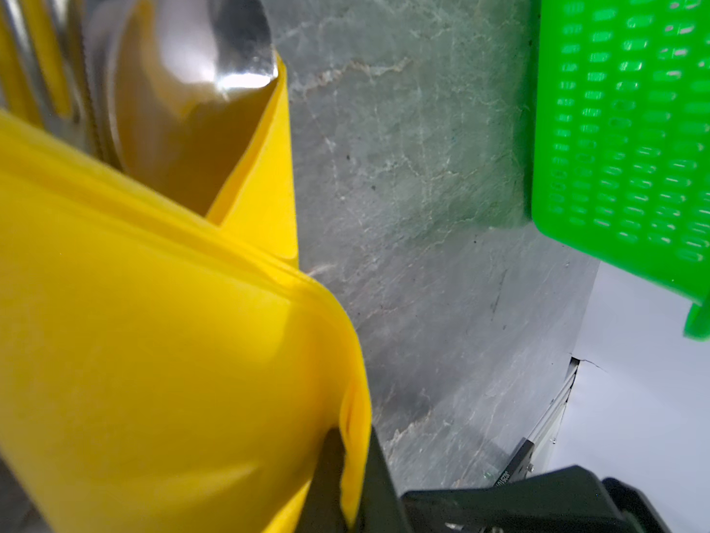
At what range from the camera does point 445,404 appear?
215 mm

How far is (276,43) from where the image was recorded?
78mm

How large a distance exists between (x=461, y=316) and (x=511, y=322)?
92 mm

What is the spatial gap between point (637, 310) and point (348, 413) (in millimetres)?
591

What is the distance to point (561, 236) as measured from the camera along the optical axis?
0.205 meters

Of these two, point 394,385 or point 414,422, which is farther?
point 414,422

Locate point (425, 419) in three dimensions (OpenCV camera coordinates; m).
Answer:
(0.042, 0.085, 0.199)

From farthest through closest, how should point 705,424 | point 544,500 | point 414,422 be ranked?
1. point 705,424
2. point 414,422
3. point 544,500

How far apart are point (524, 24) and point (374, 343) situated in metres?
0.156

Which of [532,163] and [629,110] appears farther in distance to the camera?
[532,163]

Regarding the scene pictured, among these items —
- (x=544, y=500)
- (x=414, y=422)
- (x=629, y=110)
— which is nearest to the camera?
(x=544, y=500)

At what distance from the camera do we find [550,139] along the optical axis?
0.177 meters

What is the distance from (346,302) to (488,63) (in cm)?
11.5

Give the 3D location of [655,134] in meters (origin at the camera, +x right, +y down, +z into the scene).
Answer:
(0.124, -0.051, 0.139)

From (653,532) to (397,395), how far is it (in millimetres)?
103

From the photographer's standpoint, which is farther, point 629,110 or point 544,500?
point 629,110

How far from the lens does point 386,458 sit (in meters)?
0.179

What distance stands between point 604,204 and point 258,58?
0.589 ft

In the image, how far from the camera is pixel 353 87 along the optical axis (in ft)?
0.320

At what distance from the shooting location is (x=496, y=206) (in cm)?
18.7

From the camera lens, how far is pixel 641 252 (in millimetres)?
168

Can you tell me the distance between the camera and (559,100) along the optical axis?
6.41 inches

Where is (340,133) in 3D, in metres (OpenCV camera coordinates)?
(-0.004, -0.038, 0.099)
